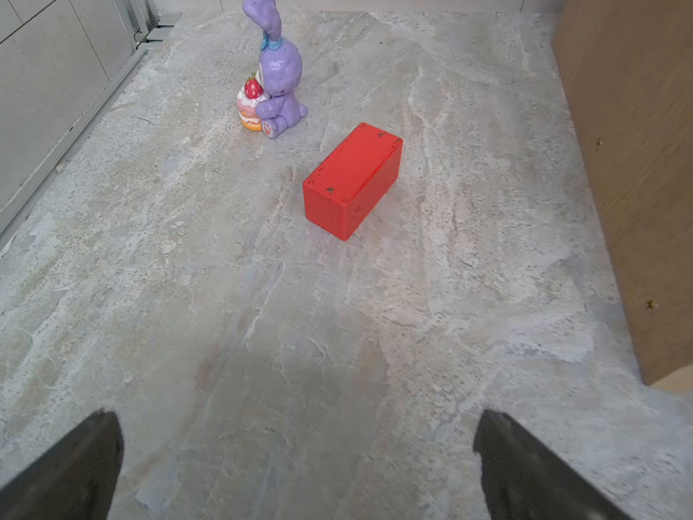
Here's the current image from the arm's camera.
<question>Tool tip moves 5.3 cm along its heading. Still short of the red block afterwards?</question>
<answer>Yes</answer>
<question>Please say whether the red block lies to the right of the robot's hand.</question>
<answer>Yes</answer>
